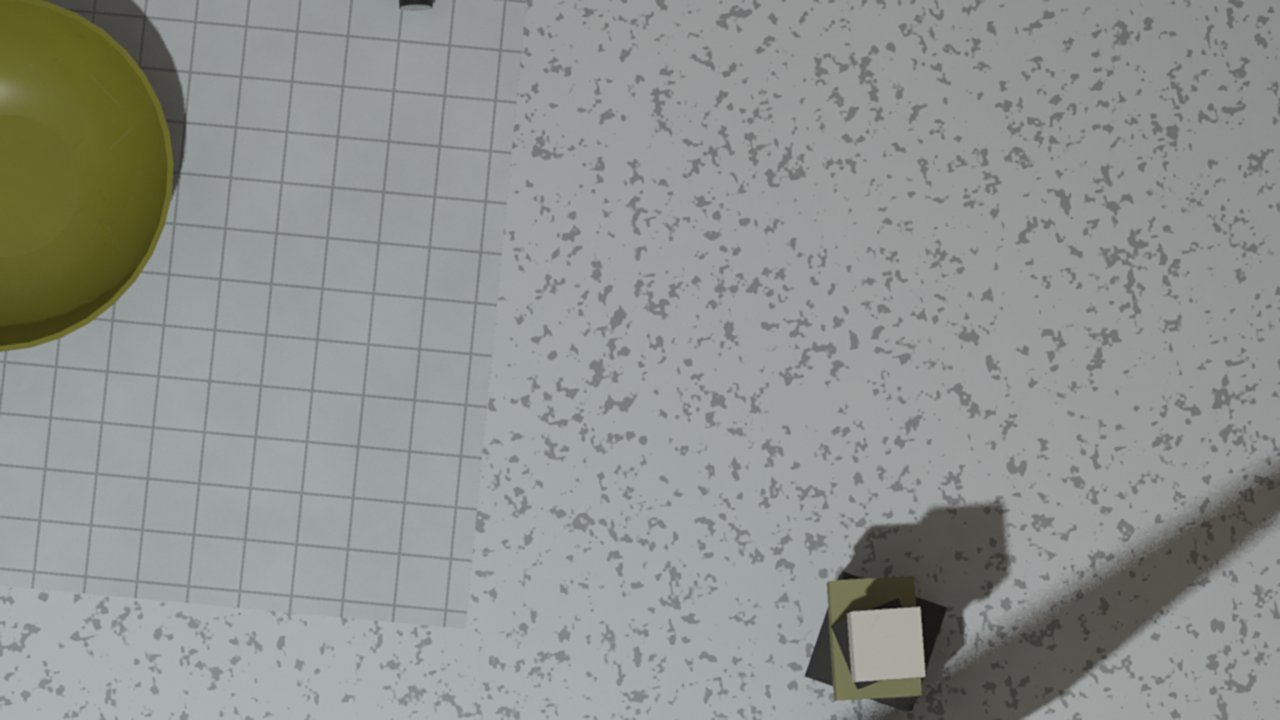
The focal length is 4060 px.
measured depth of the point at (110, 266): 2.14 m.
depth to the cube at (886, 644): 1.99 m.
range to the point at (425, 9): 2.17 m.
